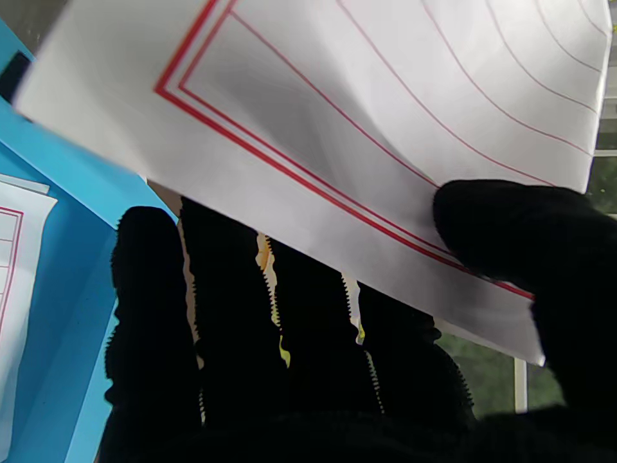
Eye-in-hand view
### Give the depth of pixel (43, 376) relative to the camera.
25.1 centimeters

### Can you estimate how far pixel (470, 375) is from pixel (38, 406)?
44.8 centimeters

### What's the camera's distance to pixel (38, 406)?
24.0 centimeters

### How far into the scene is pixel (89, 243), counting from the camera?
28.8 centimeters

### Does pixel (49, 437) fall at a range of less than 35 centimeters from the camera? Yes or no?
yes

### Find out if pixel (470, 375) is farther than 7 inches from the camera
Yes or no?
yes

